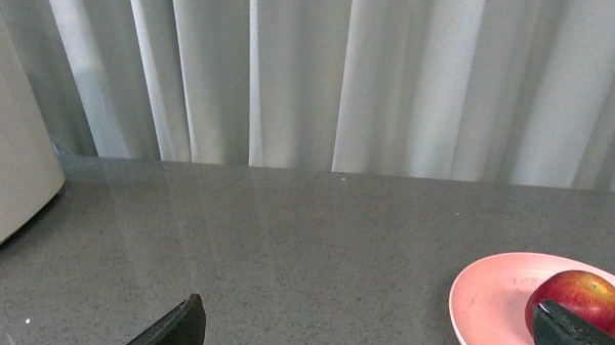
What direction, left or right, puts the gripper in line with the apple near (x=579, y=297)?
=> The answer is right.
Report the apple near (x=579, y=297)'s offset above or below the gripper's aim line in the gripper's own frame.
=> The gripper should go 16.5 cm down.
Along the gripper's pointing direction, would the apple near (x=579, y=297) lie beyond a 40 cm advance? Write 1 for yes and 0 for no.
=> 0
